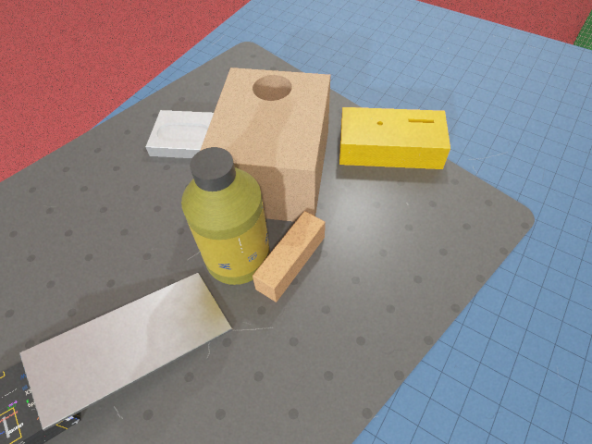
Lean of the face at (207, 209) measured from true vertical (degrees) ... 35 degrees
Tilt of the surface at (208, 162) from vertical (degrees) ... 90 degrees
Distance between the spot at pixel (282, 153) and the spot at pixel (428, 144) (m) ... 0.159 m
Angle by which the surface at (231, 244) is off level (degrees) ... 90 degrees
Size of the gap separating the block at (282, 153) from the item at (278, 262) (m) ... 0.005 m
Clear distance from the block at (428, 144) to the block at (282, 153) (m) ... 0.014 m
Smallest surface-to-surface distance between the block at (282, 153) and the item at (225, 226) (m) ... 0.014 m
